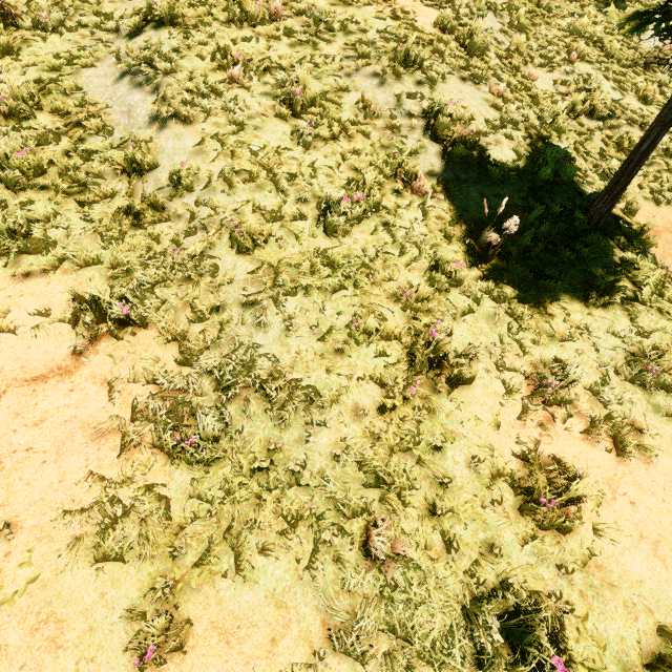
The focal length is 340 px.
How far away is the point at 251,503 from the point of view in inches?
110

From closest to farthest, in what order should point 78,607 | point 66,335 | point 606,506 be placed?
point 78,607 < point 606,506 < point 66,335

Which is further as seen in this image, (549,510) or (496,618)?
(549,510)

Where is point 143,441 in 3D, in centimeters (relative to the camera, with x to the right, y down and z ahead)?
(-169, 93, 295)

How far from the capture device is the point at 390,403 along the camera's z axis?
2.96 meters

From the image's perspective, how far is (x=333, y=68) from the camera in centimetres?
558

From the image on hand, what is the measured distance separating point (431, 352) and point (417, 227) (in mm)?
1996

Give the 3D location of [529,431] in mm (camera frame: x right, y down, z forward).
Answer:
(1881, 922, 3262)

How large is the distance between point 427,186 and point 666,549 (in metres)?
4.57

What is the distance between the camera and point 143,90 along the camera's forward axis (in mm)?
4863

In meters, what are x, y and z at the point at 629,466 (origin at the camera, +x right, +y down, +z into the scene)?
(2.76, 1.23, 3.16)

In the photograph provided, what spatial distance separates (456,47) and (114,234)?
22.0 ft

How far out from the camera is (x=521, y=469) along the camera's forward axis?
3051 mm

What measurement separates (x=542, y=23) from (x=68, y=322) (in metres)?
12.9

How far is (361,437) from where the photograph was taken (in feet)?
9.82

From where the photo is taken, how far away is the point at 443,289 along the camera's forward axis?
4000 millimetres

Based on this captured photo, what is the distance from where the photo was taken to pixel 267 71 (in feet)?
17.6

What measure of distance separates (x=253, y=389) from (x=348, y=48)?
6.27 metres

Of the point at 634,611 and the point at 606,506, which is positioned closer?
the point at 634,611

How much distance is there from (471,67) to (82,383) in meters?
7.51

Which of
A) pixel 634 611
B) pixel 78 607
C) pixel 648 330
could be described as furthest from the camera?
pixel 648 330

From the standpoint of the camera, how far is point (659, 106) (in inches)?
342

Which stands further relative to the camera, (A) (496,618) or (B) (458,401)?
(B) (458,401)
